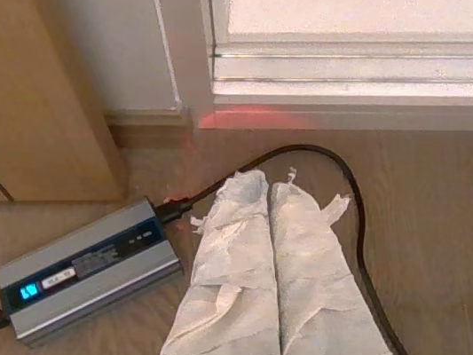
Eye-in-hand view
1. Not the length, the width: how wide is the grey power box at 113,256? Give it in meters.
0.101 meters
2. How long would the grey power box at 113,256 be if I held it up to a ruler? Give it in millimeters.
208 millimeters
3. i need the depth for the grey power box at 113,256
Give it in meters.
0.706 meters
